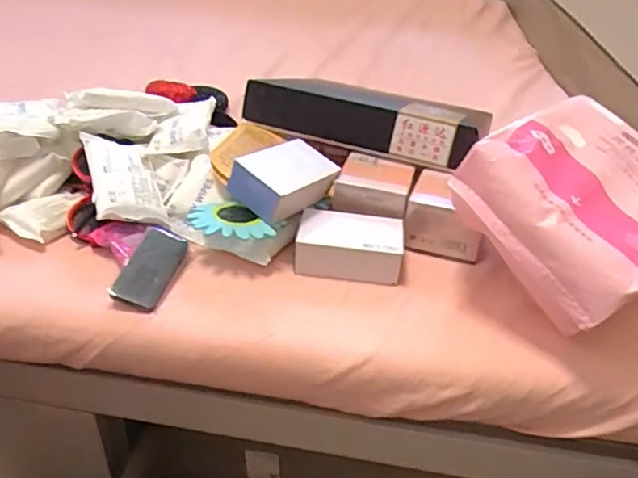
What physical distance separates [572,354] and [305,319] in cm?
21.8

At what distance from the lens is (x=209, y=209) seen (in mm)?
518

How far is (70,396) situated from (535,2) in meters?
1.216

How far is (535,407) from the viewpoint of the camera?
1.368 feet

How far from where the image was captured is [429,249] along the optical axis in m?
0.529

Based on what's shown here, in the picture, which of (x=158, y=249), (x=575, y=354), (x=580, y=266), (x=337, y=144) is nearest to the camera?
(x=580, y=266)

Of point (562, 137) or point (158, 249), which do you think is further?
point (158, 249)

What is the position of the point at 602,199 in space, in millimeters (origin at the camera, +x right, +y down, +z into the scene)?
(214, -30, 407)

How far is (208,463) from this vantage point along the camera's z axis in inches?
24.79

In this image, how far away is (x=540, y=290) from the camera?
40.4 centimetres

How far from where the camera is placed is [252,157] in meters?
0.515

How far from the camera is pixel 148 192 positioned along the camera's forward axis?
513mm

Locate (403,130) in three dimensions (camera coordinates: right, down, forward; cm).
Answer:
(8.7, -11.2, 55.6)

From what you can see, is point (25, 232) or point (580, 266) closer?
point (580, 266)

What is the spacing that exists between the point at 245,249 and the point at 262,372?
0.418 feet

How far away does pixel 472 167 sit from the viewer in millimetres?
413

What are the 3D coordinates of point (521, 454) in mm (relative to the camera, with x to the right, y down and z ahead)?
(175, 187, 466)

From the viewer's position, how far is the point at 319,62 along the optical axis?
39.54 inches

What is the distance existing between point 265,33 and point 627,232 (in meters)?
0.844

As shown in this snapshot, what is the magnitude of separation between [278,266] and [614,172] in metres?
0.297

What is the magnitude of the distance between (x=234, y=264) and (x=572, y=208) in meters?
0.286

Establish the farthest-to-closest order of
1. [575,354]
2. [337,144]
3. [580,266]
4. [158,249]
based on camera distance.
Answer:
1. [337,144]
2. [158,249]
3. [575,354]
4. [580,266]

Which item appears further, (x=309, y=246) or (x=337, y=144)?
(x=337, y=144)
